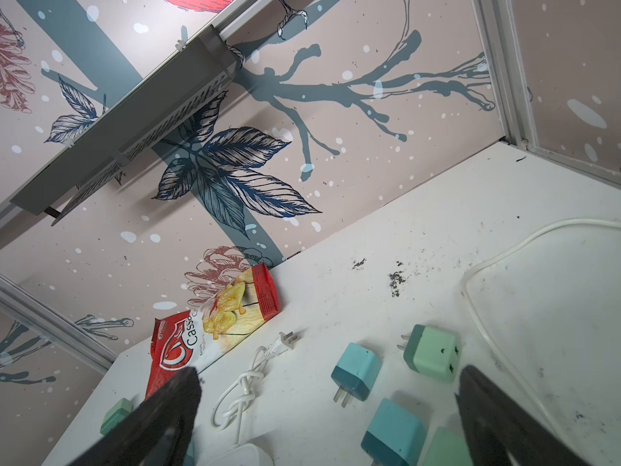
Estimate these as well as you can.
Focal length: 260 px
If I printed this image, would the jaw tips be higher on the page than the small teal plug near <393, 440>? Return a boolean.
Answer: True
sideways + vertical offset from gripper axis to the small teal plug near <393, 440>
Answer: Right by 0.056 m; down by 0.163 m
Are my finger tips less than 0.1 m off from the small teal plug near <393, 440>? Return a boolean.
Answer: False
